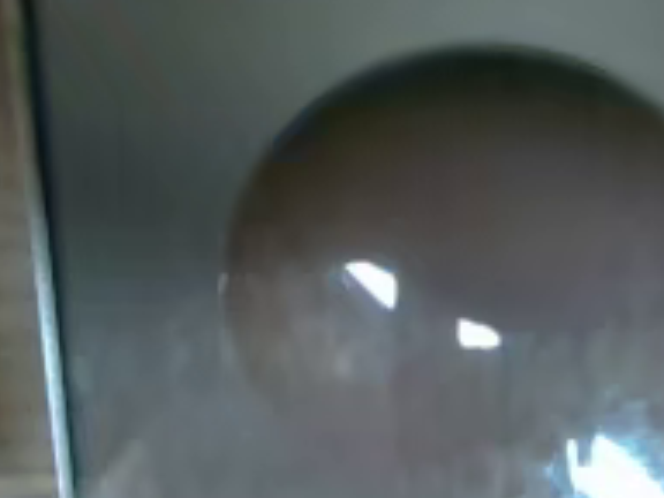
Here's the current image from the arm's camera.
- Could you estimate how far pixel [544, 143] is from the camera?
- It's roughly 9.5 cm from the lens.
- Quick one: depth of pixel [454, 475]?
- That's 11.0 cm.
- Depth of pixel [43, 420] from the viewer?
- Roughly 11.9 cm.
